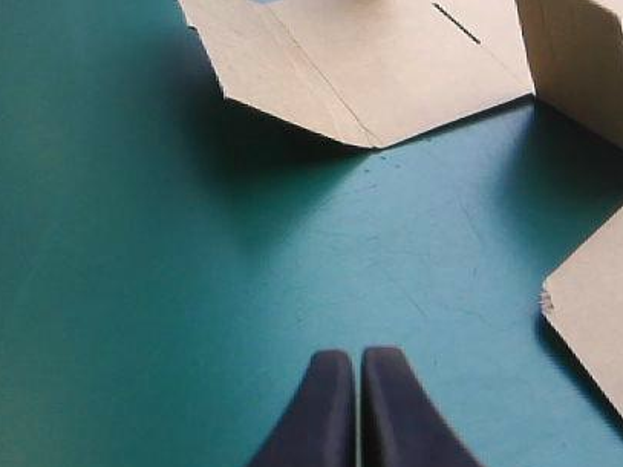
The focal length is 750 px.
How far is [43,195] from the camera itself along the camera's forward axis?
40.6 centimetres

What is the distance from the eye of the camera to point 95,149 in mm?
430

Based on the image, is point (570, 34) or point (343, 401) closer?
point (343, 401)

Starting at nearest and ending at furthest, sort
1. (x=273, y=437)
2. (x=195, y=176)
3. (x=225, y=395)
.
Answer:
(x=273, y=437)
(x=225, y=395)
(x=195, y=176)

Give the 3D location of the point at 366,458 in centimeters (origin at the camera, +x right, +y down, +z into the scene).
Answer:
(0.7, 3.0, 10.3)

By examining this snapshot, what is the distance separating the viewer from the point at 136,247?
0.37 m

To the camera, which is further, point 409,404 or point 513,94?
point 513,94

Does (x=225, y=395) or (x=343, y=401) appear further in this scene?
(x=225, y=395)

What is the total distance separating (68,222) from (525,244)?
0.23 meters

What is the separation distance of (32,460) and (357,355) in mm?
129

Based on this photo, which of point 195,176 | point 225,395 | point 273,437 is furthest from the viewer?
point 195,176

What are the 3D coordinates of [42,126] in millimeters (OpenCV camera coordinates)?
(-156, -63, 450)

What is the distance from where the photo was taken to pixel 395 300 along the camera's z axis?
0.33 m

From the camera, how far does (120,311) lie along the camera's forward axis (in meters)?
0.34

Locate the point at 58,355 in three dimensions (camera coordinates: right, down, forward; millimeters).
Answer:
(-106, 52, 329)

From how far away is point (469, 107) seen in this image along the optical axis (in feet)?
1.40

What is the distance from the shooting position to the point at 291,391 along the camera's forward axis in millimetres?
305

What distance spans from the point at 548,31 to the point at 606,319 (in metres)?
0.16

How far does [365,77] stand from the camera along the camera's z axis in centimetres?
45.8

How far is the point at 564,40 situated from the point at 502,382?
19.0cm

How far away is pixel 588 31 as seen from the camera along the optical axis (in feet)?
1.20

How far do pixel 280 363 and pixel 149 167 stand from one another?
153 millimetres

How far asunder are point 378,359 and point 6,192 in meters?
0.34
